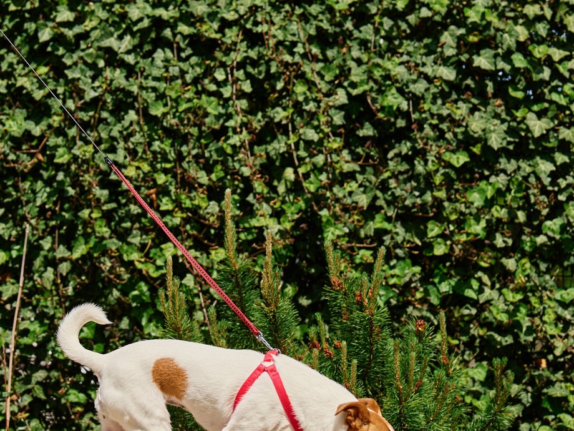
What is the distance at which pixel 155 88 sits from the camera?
16.9ft

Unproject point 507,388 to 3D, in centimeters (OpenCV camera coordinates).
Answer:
(100, 78, 494)

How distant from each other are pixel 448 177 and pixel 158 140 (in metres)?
1.43

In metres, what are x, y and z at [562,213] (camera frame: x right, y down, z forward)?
(1.33, -0.01, 5.27)

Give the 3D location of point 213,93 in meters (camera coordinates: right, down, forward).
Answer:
(-0.37, -0.61, 5.19)

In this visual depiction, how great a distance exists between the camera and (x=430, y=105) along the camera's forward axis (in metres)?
5.20

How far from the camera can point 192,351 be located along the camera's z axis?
11.1ft

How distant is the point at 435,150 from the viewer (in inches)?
205

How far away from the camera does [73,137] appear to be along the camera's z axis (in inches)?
204

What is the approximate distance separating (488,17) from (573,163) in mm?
821

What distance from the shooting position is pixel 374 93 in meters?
5.19

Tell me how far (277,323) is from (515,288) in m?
1.26

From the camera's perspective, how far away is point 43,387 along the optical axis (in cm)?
522

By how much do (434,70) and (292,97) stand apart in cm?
71

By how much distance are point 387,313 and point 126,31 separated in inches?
73.9

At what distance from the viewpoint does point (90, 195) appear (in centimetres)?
516

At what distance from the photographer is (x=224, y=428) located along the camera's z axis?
328 centimetres

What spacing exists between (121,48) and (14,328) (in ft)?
4.88
